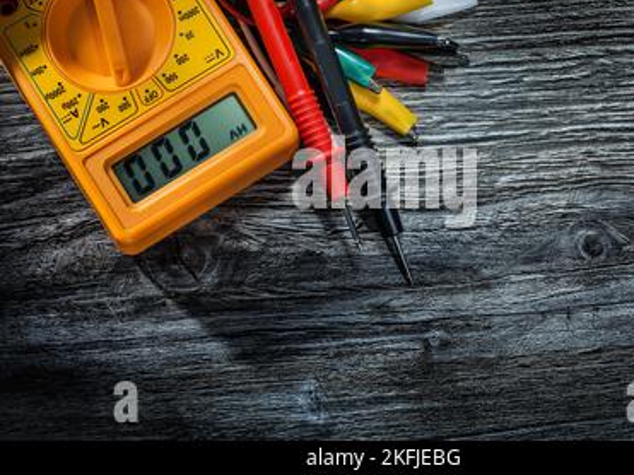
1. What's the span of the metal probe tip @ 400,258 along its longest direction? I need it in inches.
0.7 in
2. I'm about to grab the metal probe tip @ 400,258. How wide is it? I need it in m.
0.003 m
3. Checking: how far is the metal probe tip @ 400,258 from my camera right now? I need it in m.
0.505 m
